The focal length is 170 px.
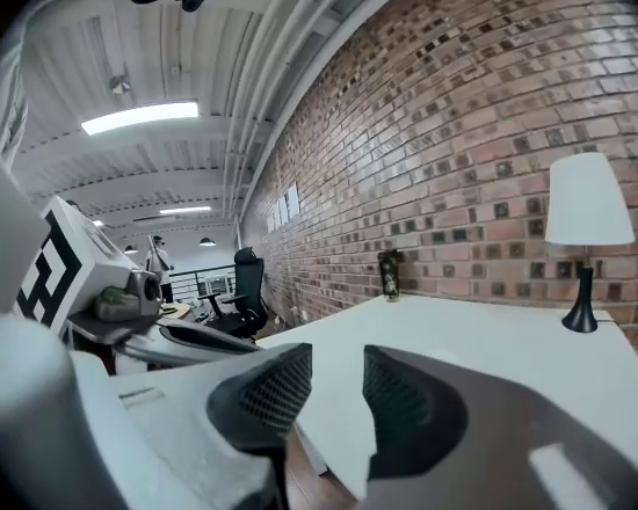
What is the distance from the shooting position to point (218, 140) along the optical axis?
248.8cm

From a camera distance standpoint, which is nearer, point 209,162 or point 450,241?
point 450,241

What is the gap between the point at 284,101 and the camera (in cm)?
165.8

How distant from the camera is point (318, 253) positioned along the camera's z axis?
1.341 metres

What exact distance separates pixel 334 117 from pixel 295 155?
642 mm

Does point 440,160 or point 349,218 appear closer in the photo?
point 440,160

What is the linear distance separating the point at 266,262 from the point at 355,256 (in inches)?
90.70

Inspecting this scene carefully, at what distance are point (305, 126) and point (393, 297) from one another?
1.490m

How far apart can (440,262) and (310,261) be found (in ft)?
3.499

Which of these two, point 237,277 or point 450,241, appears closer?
point 450,241

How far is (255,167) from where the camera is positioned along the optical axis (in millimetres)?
3223

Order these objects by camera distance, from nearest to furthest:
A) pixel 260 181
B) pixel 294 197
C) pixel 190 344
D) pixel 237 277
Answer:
pixel 190 344 → pixel 294 197 → pixel 237 277 → pixel 260 181

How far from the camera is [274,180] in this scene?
214.3 cm

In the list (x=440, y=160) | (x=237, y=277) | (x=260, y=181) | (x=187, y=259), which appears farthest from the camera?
(x=187, y=259)

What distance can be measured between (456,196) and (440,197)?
61 mm

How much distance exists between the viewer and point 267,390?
6.3cm

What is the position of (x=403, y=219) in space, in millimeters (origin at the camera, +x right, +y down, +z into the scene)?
(349, -150, 672)

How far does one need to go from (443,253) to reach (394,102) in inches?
27.45

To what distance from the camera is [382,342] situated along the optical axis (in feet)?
1.238

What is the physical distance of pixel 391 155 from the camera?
67.3 centimetres

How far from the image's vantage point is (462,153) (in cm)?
41.9

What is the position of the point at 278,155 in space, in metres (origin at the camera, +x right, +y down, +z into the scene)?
(-0.493, -1.176, 1.924)

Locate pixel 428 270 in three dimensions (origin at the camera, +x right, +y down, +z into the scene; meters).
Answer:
(0.421, 0.060, 0.595)
